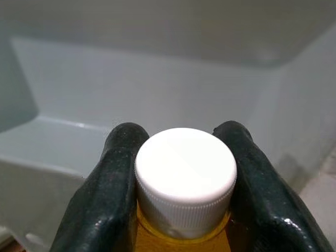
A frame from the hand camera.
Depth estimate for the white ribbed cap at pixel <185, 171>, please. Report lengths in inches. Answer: Around 2.6 inches.
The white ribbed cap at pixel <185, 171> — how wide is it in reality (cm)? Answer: Around 2.5 centimeters.
